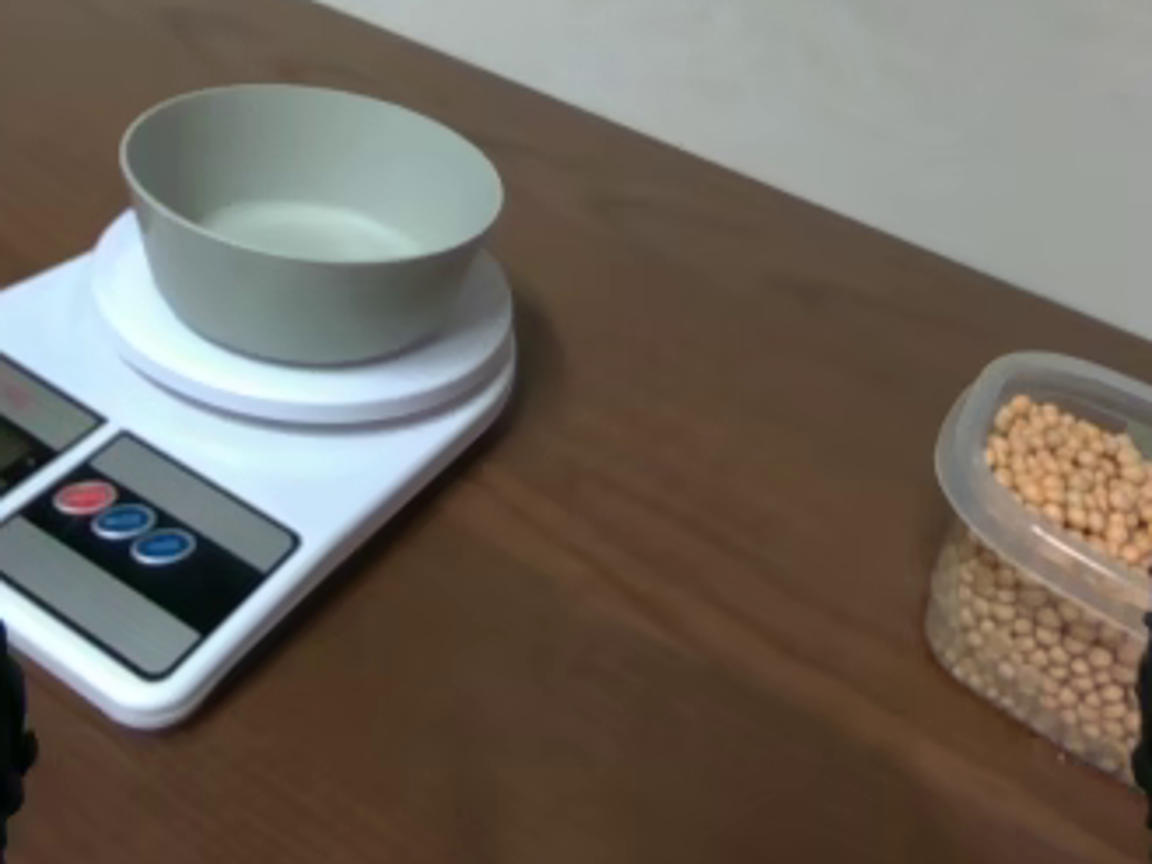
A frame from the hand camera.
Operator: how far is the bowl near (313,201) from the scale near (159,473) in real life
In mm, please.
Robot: around 128 millimeters
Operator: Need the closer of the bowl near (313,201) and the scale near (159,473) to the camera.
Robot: the scale
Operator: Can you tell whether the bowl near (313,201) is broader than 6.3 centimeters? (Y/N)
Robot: Y
